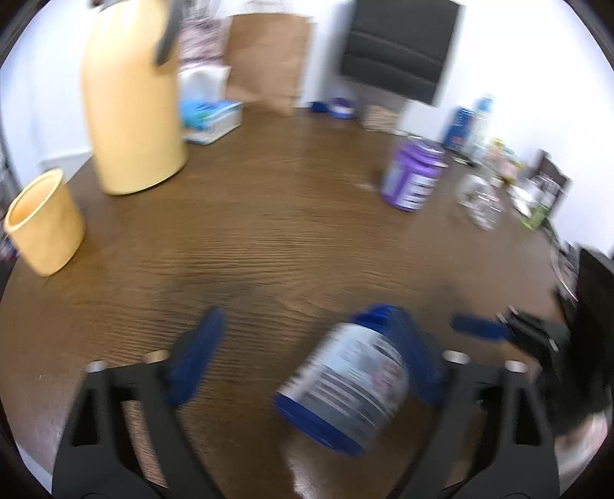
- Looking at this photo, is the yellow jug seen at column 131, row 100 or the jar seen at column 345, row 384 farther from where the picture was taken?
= yellow jug
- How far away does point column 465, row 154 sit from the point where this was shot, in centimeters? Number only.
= 62.9
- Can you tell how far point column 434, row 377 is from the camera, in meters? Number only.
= 0.062
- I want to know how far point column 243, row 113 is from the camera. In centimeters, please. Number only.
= 47.3
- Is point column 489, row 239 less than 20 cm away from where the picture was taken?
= No.
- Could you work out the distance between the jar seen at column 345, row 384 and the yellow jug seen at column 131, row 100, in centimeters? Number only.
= 30.3
